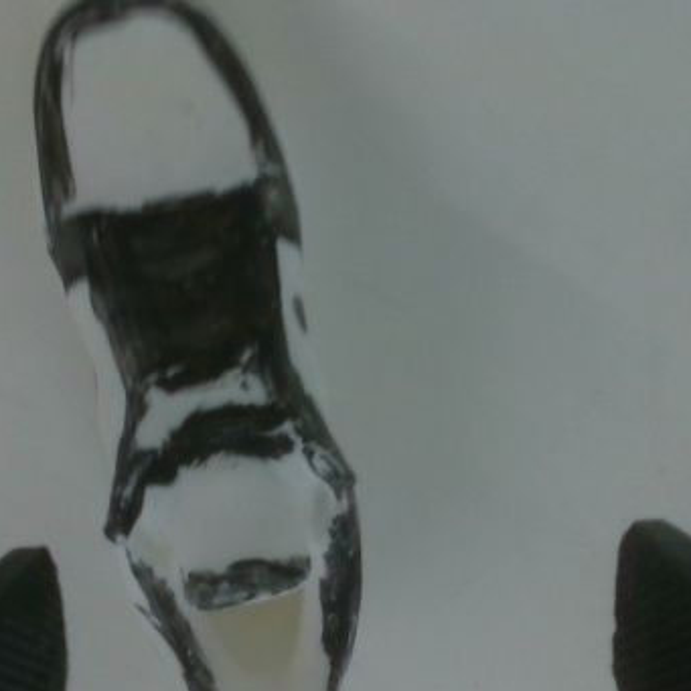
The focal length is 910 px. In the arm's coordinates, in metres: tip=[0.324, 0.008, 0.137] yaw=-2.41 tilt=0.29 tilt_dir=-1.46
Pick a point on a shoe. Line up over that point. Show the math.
Shoe: pixel (232, 529)
Where the gripper would land: (307, 498)
Offset right in the picture ≈ -0.013 m
Offset up in the picture ≈ -0.004 m
Picture right, in the arm's axes = (cos(yaw), sin(yaw)) = (cos(-2.41), sin(-2.41)) = (-0.744, -0.668)
Picture up, in the arm's axes = (-sin(yaw), cos(yaw)) = (0.668, -0.744)
Move = offset right · picture right + offset up · picture up = -0.013 · (-0.744, -0.668) + (-0.004) · (0.668, -0.744) = (0.007, 0.012) m
Target = tip + move = (0.324, 0.008) + (0.007, 0.012) = (0.331, 0.020) m
Distance to move = √(0.007² + 0.012²) = 0.014 m
Lined up before moving (within 0.02 m)? 0.014 < 0.02, so yes
